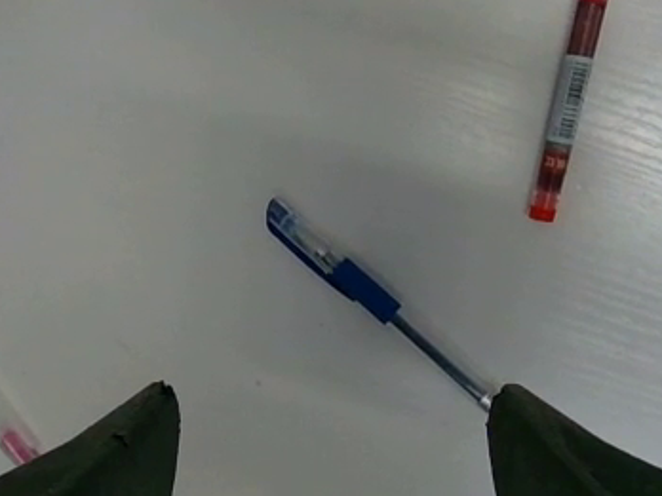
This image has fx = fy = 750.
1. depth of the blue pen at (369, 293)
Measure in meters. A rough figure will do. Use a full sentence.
Looking through the camera, the blue pen at (369, 293) is about 0.29 m away.
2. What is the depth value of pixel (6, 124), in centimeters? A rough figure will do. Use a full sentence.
Looking through the camera, pixel (6, 124) is about 33 cm away.
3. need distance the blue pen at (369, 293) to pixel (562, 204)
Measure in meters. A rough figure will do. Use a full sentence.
The distance of the blue pen at (369, 293) from pixel (562, 204) is about 0.08 m.
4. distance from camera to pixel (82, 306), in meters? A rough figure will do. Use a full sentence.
Pixel (82, 306) has a depth from the camera of 0.34 m.
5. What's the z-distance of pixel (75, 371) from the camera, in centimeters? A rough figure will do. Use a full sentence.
The distance from the camera to pixel (75, 371) is 34 cm.
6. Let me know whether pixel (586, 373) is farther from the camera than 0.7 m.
No.
